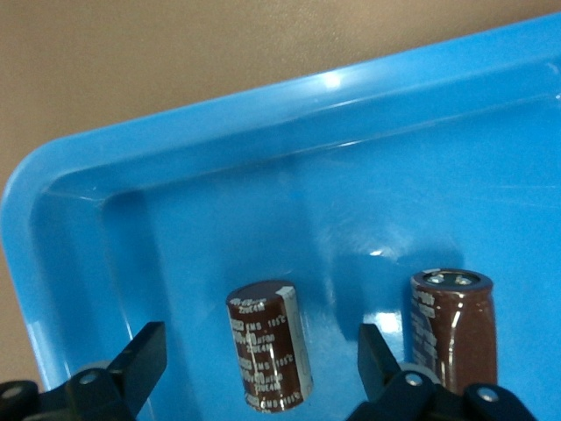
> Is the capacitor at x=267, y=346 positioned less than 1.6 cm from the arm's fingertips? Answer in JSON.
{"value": false}
